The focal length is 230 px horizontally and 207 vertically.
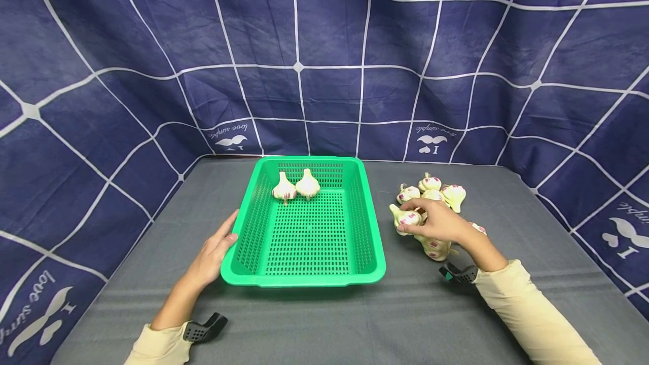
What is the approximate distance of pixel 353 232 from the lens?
520 mm

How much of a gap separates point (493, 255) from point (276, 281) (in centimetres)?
34.4

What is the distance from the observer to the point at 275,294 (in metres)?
0.436

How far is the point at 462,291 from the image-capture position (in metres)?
0.455

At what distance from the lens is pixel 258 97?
24.06 inches

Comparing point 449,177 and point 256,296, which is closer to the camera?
point 256,296

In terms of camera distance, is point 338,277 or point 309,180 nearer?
point 338,277

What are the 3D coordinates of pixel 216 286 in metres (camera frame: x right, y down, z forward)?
(-0.213, 0.219, 0.443)

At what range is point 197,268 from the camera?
0.375 meters

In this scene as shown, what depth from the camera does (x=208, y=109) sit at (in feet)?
1.966

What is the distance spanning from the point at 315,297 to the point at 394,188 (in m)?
0.384

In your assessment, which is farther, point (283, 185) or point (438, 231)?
point (283, 185)

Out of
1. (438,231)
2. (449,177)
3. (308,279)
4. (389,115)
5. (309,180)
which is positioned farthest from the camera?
(449,177)

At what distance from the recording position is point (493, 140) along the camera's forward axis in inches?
27.49

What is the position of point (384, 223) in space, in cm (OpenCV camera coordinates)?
(14.0, 11.5, 58.1)

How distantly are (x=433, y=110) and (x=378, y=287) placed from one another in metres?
0.504

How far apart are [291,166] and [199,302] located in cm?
37.0

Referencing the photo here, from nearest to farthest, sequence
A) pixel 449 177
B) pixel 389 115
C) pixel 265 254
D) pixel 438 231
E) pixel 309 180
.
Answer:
pixel 438 231
pixel 265 254
pixel 309 180
pixel 389 115
pixel 449 177

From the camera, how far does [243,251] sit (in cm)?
42.4

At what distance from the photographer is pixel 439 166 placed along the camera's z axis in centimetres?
76.0

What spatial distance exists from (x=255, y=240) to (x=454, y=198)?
1.617 ft

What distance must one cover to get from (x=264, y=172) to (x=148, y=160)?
26.3cm

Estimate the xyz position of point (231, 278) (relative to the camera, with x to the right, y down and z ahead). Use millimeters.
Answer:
(-148, 162, 355)
